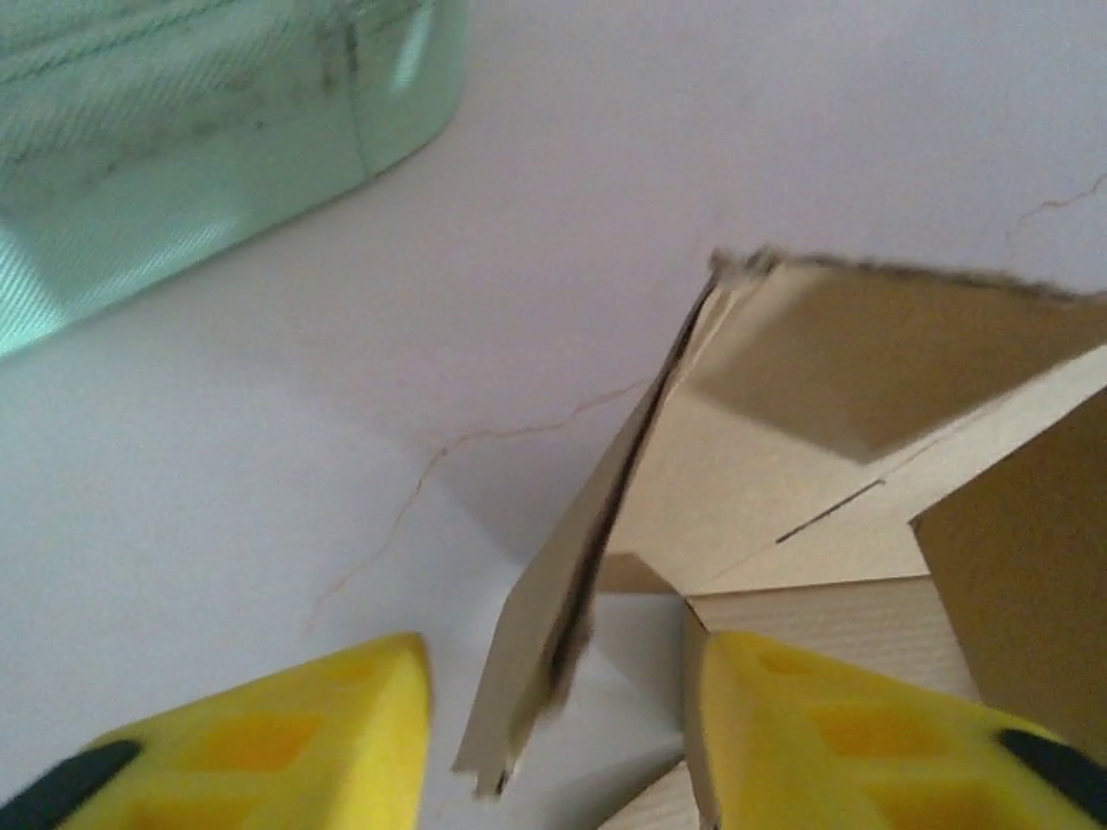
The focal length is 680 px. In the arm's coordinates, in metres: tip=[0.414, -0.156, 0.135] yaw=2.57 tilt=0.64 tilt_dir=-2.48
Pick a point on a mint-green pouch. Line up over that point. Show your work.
Mint-green pouch: pixel (170, 128)
Going straight down, the gripper lands at: (474, 586)
Error right in the picture ≈ -0.069 m
Error up in the picture ≈ 0.098 m
Picture right, in the arm's axes = (cos(yaw), sin(yaw)) = (cos(2.57), sin(2.57)) = (-0.841, 0.541)
Picture up, in the arm's axes = (-sin(yaw), cos(yaw)) = (-0.541, -0.841)
Move = error right × picture right + error up × picture up = -0.069 × (-0.841, 0.541) + 0.098 × (-0.541, -0.841) = (0.005, -0.120) m
Goal = tip + move = (0.414, -0.156) + (0.005, -0.120) = (0.419, -0.276) m
Distance to move = √(0.005² + (-0.120)²) = 0.120 m
Lined up before the move (within 0.02 m)? 0.120 ≥ 0.02, so no
